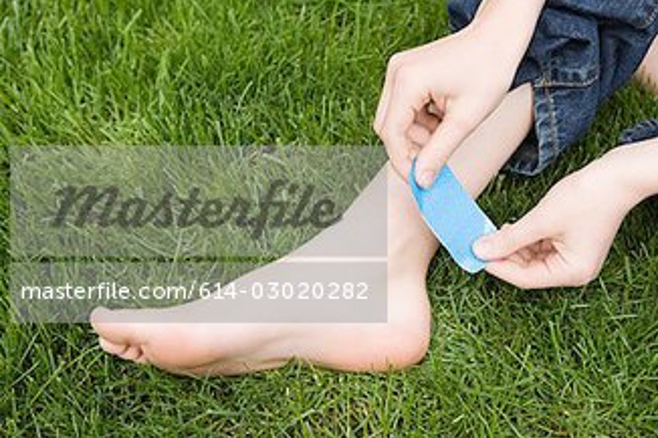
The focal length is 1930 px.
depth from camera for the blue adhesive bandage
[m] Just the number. 1.25
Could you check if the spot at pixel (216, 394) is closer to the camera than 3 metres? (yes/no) yes
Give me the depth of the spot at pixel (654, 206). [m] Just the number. 1.34
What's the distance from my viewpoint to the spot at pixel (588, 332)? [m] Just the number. 1.28
